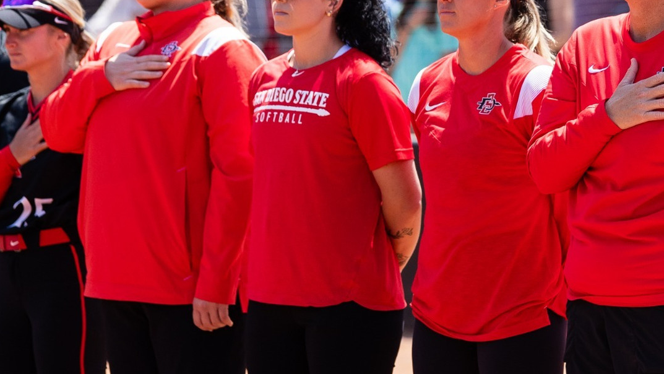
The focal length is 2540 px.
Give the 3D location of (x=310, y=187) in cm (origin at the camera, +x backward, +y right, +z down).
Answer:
(-677, -6, 0)

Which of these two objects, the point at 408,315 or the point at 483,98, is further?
the point at 408,315

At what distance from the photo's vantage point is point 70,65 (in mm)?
8087

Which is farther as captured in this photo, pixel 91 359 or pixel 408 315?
pixel 408 315

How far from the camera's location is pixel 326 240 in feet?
22.2

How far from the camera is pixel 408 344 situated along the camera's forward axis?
15.6m

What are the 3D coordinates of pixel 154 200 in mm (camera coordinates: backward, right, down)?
(-7072, -492, 37)

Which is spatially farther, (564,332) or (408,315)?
(408,315)

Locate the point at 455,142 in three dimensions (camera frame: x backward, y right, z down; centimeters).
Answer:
(-663, 32, -12)

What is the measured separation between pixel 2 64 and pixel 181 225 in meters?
1.55

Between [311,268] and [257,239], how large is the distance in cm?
24

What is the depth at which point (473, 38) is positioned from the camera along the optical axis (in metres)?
6.78

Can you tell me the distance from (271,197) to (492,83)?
666 millimetres

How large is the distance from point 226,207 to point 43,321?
809mm

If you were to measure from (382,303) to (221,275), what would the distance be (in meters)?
0.45

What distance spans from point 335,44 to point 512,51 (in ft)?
1.82

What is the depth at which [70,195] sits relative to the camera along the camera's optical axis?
7766 millimetres

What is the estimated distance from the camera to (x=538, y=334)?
6589mm

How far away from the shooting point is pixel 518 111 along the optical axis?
6.61 metres

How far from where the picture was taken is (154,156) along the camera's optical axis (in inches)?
278

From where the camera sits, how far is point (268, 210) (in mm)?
6828
